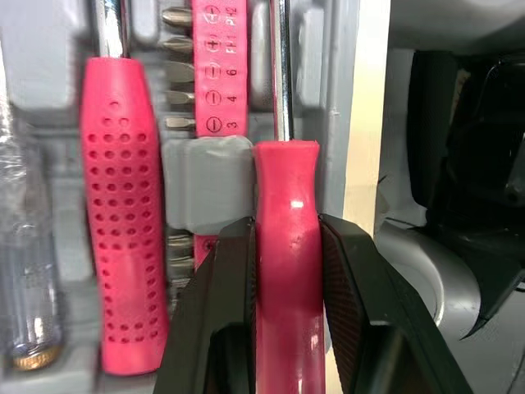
### Along its longest axis, how long is the pink tool handle seen at (120,153)?
A) 11 cm B) 3 cm C) 20 cm D) 6 cm
A

### If I'm looking through this camera, how far away is the dotted pink handle seen at (219,20)?
A) 6 cm B) 17 cm C) 10 cm
C

